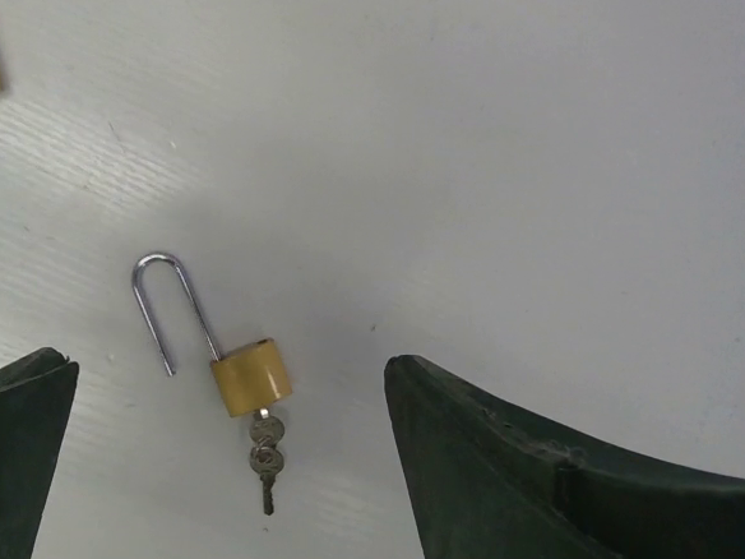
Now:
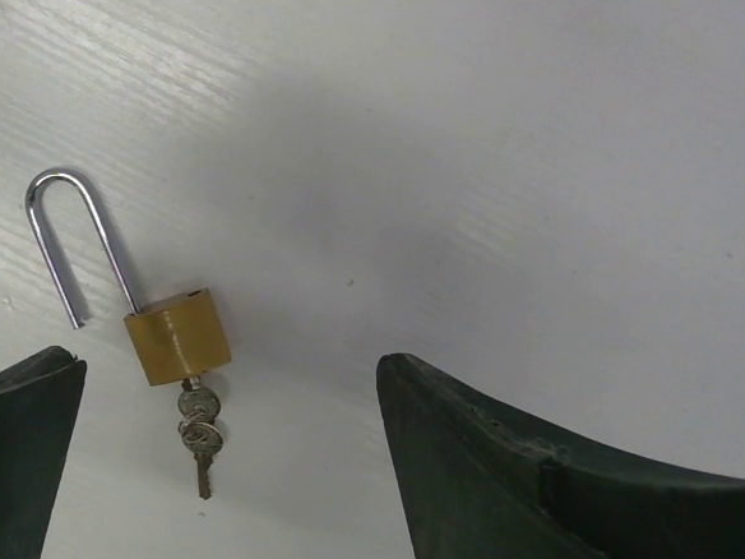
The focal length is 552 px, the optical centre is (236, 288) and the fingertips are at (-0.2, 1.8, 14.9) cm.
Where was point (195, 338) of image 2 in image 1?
[262, 376]
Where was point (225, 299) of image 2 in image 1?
[283, 346]
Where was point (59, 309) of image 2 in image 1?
[156, 362]
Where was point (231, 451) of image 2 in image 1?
[292, 471]
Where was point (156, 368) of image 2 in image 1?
[232, 402]
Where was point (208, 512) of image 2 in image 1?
[271, 527]
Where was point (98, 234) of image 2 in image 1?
[188, 301]
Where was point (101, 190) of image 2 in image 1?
[188, 268]
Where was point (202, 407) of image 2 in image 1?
[269, 433]
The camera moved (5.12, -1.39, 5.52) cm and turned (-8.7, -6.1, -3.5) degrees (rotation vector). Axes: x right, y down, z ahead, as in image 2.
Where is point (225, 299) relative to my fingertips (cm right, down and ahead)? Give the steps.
Match in image 1: (283, 346)
Lens distortion: small
With the camera's turn undone = (283, 346) rotated by (8.7, 6.1, 3.5) degrees = (342, 267)
Disparity in x = 342 - 225 = 117 px
Pixels from centre = 342 - 236 = 106 px
Depth = (focal length * move right - pixels from centre * move ahead) / disparity = (552 * 5.12 - 106 * 5.52) / 117 = (2826.24 - 585.12) / 117 = 2241.12 / 117 = 19.2 cm
Right of the camera = (x - centre x) * depth / focal length = (225 - 236) * 19.2 / 552 = -0.4 cm
Down from the camera = (y - centre y) * depth / focal length = (299 - 288) * 19.2 / 552 = 0.4 cm
Offset = (right, down, depth) - fingertips = (-0.4, 0.4, 19.2) - (-0.2, 1.8, 14.9) = (-0.2, -1.4, 4.3) cm
Is that point where the fingertips would close? no
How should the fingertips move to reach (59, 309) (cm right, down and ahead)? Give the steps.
Match in image 1: (156, 362)
Lens distortion: small
With the camera's turn undone = (156, 362) rotated by (8.7, 6.1, 3.5) degrees = (214, 274)
Disparity in x = 214 - 59 = 155 px
Pixels from centre = 214 - 236 = -22 px
Depth = (focal length * move right - pixels from centre * move ahead) / disparity = (552 * 5.12 - (-22) * 5.52) / 155 = (2826.24 - (-121.44)) / 155 = 2947.68 / 155 = 19.0 cm
Right of the camera = (x - centre x) * depth / focal length = (59 - 236) * 19.0 / 552 = -6.1 cm
Down from the camera = (y - centre y) * depth / focal length = (309 - 288) * 19.0 / 552 = 0.7 cm
Offset = (right, down, depth) - fingertips = (-6.1, 0.7, 19.0) - (-0.2, 1.8, 14.9) = (-5.9, -1.1, 4.1) cm
Is that point where the fingertips would close? no
